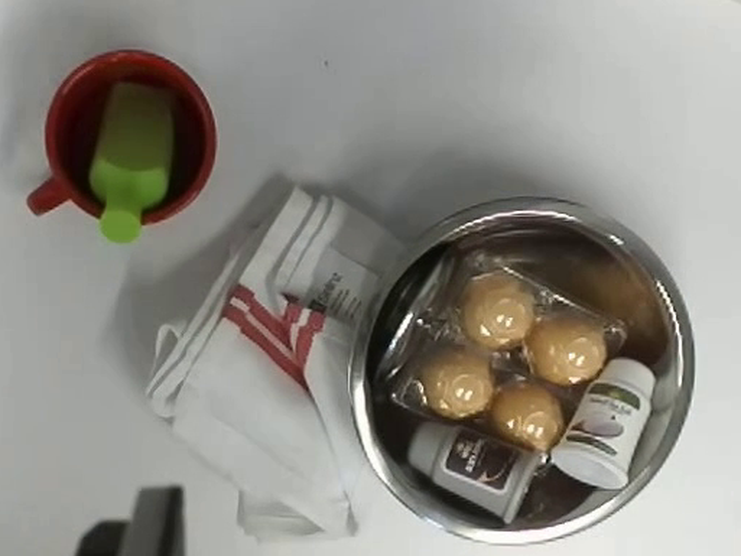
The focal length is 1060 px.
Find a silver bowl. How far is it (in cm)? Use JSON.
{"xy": [561, 239], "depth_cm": 61.1}
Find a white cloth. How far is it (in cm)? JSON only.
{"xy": [246, 390], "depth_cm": 64.6}
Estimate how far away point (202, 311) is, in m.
0.638
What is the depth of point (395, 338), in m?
0.626
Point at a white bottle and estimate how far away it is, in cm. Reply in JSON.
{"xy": [592, 455], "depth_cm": 58.7}
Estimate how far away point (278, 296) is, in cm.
63.9
